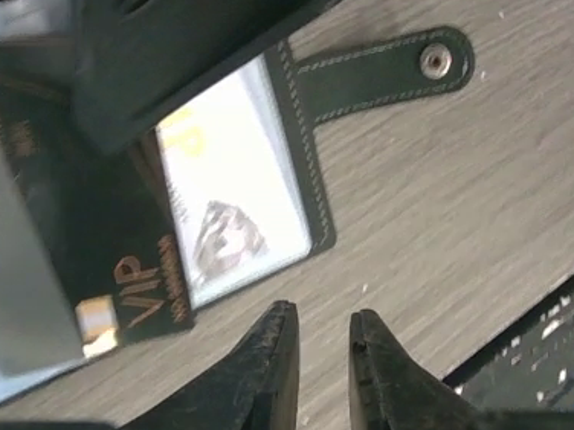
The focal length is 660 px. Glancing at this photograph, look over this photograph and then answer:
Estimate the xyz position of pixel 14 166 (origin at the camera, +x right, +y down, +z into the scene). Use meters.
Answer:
(-0.067, -0.012, 0.168)

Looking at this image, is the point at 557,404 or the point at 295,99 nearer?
the point at 295,99

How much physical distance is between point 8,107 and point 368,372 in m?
0.115

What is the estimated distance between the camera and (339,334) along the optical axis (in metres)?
0.238

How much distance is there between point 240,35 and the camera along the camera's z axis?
0.132 metres

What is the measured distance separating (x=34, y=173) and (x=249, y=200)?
62 mm

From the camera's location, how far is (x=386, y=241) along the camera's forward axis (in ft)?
0.792

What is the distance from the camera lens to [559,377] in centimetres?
30.3

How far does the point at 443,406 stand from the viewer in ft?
0.279

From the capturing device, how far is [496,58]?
25.1 centimetres

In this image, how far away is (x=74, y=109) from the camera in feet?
0.548

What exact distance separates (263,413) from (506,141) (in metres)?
0.206

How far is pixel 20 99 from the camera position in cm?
16.5

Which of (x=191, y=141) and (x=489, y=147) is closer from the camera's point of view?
(x=191, y=141)

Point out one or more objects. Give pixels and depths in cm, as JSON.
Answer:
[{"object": "light card", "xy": [226, 198], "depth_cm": 19.8}, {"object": "dark credit card marked VIP", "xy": [66, 244], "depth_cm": 17.6}]

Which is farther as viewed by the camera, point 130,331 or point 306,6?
point 130,331

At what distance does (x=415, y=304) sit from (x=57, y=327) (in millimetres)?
134

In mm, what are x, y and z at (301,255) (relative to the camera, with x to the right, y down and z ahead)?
(5, 13, 218)
